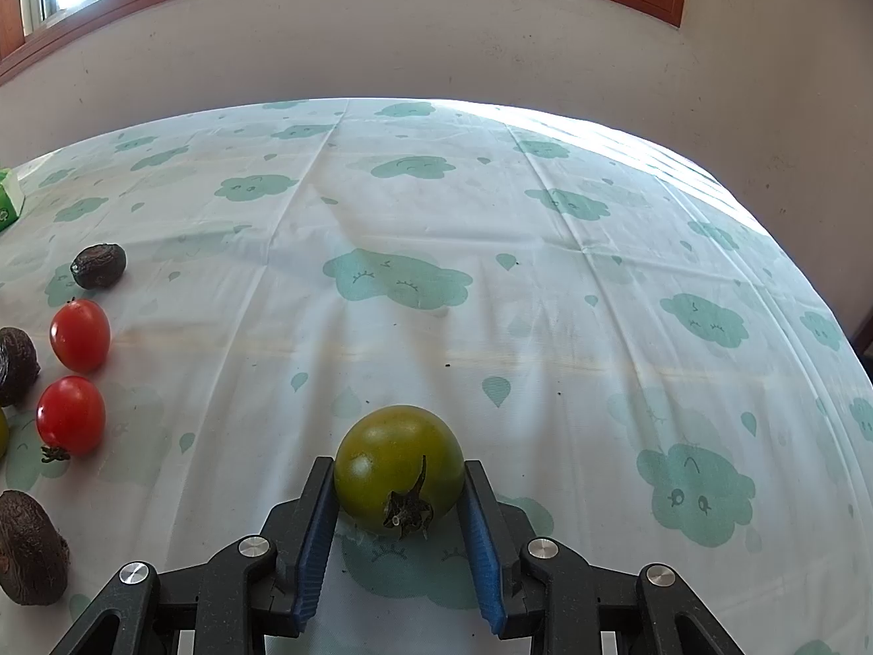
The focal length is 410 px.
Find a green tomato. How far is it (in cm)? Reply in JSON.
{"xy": [399, 461], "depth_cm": 9.9}
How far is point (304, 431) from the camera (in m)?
0.14
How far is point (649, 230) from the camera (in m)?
0.25
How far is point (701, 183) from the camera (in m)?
0.35
